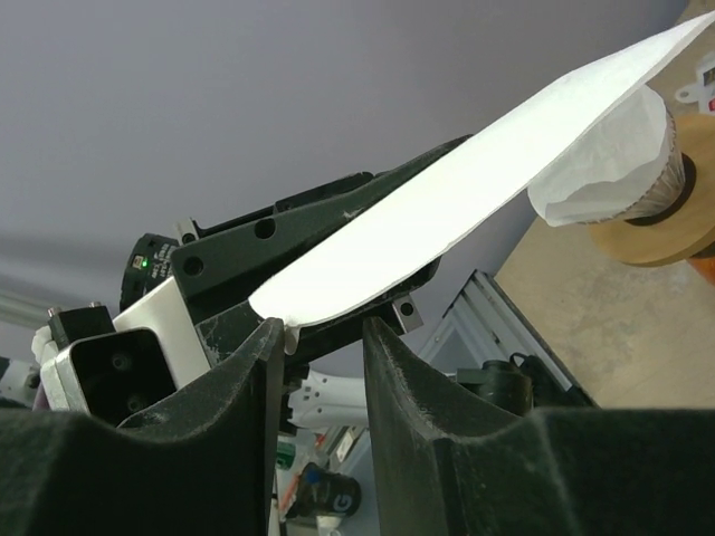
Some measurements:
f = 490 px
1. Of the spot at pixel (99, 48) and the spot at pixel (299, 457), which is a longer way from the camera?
The spot at pixel (299, 457)
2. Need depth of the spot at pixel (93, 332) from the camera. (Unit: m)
0.186 m
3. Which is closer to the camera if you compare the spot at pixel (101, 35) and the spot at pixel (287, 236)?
The spot at pixel (287, 236)
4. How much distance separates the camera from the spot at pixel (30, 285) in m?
0.652 m
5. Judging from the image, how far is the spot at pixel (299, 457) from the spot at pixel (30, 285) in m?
0.709 m
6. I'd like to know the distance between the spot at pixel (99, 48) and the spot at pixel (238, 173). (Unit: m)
0.206 m
